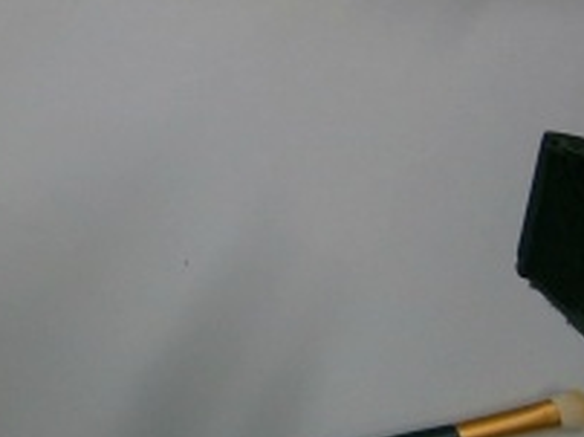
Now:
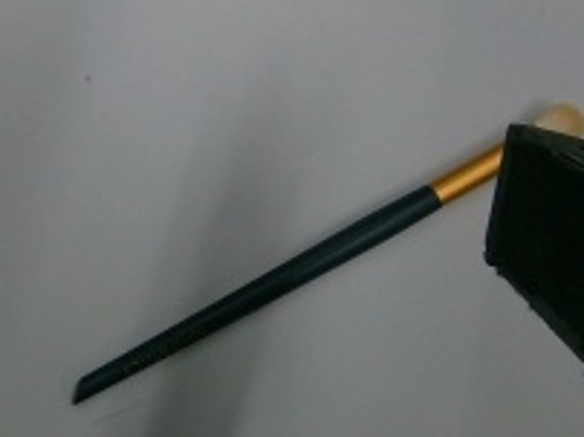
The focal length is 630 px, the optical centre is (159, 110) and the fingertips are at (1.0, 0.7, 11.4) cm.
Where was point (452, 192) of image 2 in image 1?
[476, 435]
